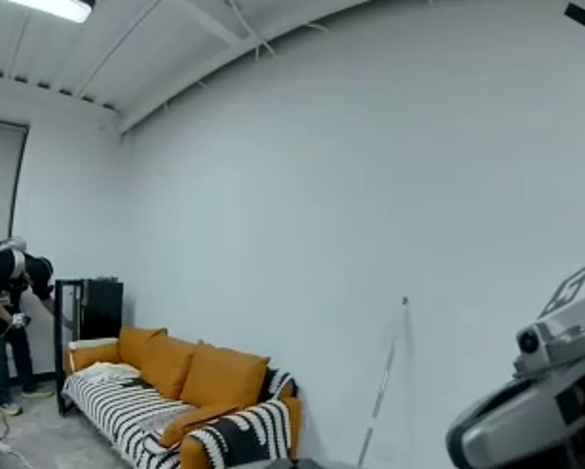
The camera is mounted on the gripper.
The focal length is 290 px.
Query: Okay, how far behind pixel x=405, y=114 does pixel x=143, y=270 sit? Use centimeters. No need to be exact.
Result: 107 centimeters
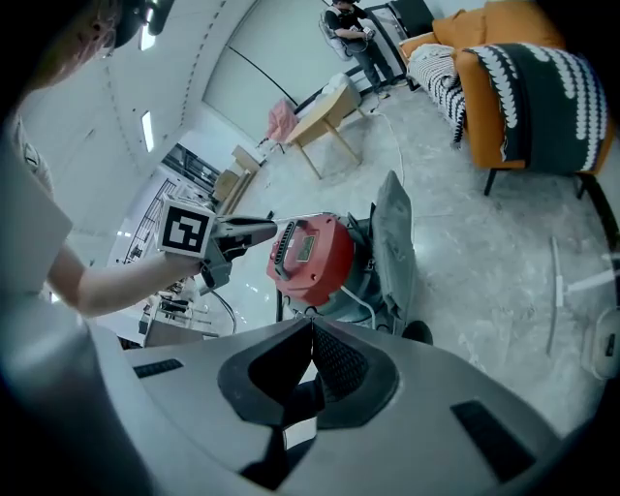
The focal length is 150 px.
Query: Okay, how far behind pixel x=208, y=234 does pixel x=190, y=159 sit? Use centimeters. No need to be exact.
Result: 422 centimeters
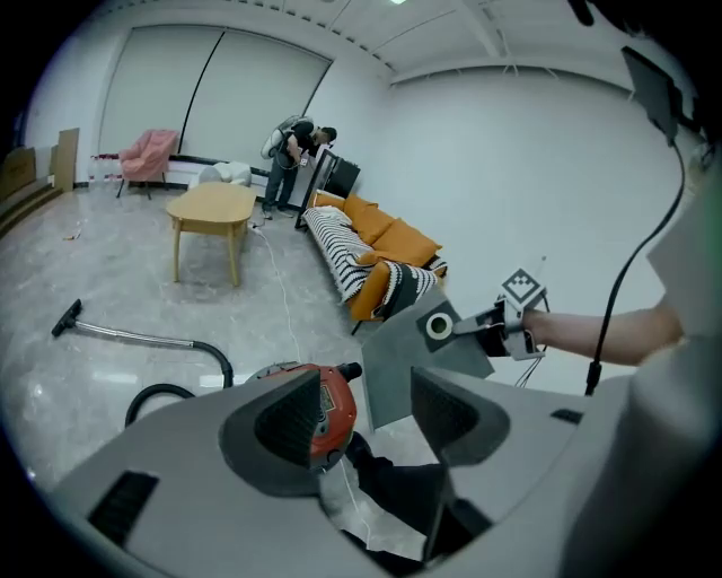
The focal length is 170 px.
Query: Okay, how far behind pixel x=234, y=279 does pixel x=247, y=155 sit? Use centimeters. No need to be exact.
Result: 100 centimeters
